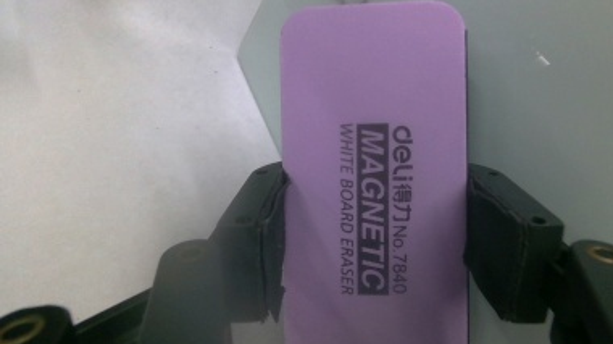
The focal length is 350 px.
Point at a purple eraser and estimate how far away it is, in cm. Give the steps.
Pixel: (373, 55)
Edges: (291, 182), (466, 181)
Size in pixels = √((466 - 291)² + (182 - 181)²) = 175 px
True size ≈ 4.1 cm
Depth = focal length · true size / size in pixels = 350 · 4.1 / 175 = 8.2 cm
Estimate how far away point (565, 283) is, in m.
0.063
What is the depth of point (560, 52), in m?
0.092
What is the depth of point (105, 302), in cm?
12.9
